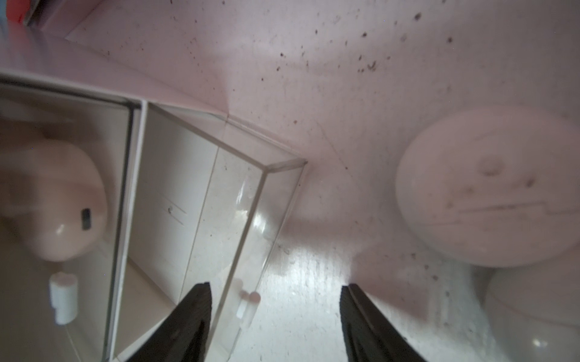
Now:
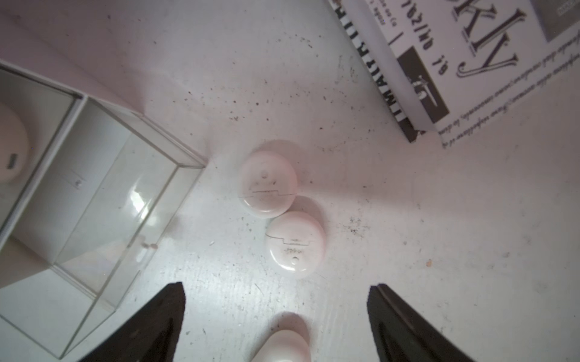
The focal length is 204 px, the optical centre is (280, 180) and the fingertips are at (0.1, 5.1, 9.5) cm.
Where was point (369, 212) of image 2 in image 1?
out of view
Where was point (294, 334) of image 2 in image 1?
out of view
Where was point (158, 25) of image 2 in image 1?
out of view
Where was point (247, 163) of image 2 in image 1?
[420, 148]
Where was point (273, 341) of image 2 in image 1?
out of view
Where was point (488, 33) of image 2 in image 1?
out of view
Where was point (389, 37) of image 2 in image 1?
out of view
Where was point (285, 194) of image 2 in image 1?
[570, 210]
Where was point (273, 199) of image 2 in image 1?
[531, 225]
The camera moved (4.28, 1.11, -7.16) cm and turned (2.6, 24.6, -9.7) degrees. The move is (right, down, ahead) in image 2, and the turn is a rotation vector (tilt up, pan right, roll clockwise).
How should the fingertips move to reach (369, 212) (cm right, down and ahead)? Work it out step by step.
Same point in image 1: out of view, so can't triangulate
Depth ≈ 17.3 cm
Right of the camera = (x - centre x) * depth / focal length = (369 - 280) * 17.3 / 204 = 7.5 cm
Down from the camera = (y - centre y) * depth / focal length = (212 - 180) * 17.3 / 204 = 2.7 cm
From the fingertips = (right, down, depth) - fingertips = (7.5, 2.7, 17.3) - (0.1, 5.1, 9.5) = (7.4, -2.4, 7.8) cm
Between the fingers? no
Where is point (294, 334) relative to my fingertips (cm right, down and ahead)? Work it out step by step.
Same point in image 1: out of view, so can't triangulate
Depth ≈ 17.2 cm
Right of the camera ≈ 1.2 cm
Down from the camera ≈ 12.2 cm
From the fingertips = (right, down, depth) - fingertips = (1.2, 12.2, 17.2) - (0.1, 5.1, 9.5) = (1.1, 7.1, 7.7) cm
Between the fingers? no
